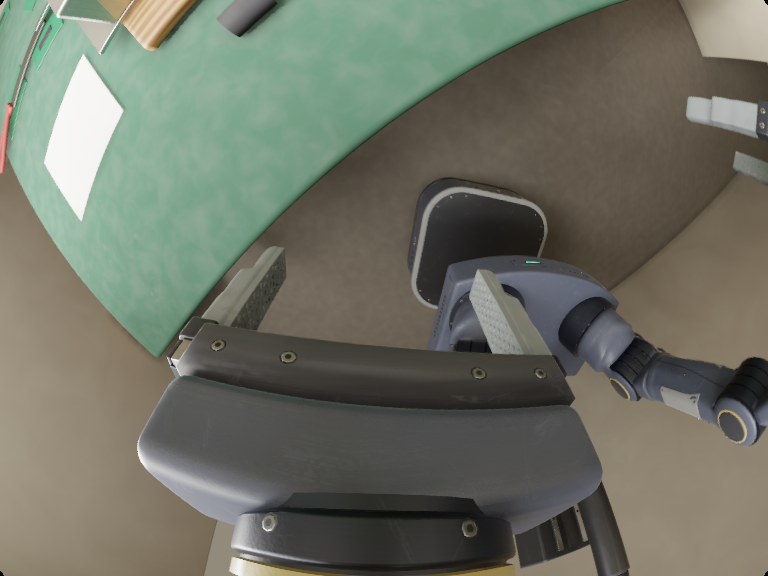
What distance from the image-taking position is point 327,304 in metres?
1.390

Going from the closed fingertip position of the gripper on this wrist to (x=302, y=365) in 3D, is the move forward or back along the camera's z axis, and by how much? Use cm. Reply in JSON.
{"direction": "back", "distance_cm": 9.6}

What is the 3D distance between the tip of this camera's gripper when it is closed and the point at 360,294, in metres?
1.201

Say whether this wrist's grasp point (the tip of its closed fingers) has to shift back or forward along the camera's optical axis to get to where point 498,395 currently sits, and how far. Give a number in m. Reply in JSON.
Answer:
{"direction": "back", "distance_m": 0.098}

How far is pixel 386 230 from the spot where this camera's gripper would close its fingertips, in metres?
1.055

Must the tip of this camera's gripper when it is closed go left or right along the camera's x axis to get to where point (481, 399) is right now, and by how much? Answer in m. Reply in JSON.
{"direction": "right", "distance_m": 0.026}

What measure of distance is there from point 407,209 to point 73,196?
3.713ft

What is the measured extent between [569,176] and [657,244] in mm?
881

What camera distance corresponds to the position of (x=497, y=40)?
26.7 cm

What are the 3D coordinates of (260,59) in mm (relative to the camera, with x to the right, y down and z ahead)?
(-171, -315, 282)

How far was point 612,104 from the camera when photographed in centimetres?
82.4

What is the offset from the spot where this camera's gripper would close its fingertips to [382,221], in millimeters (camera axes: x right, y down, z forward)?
(-4, -267, 1008)

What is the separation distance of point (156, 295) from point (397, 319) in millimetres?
1112

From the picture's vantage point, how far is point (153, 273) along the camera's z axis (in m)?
0.457

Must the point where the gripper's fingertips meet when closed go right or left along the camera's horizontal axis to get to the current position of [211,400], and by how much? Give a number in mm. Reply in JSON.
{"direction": "left", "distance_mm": 37}

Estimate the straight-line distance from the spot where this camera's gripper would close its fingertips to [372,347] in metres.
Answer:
0.090

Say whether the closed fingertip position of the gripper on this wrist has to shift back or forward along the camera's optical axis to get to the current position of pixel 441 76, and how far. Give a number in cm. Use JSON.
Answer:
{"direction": "forward", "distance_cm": 14.0}

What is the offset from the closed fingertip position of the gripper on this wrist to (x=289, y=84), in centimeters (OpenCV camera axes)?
(-12.6, -26.7, 14.3)

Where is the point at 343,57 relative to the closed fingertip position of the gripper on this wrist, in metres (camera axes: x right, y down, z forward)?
(-0.051, -0.294, 0.126)

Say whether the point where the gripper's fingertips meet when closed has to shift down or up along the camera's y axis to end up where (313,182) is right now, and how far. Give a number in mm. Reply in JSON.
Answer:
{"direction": "up", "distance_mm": 144}
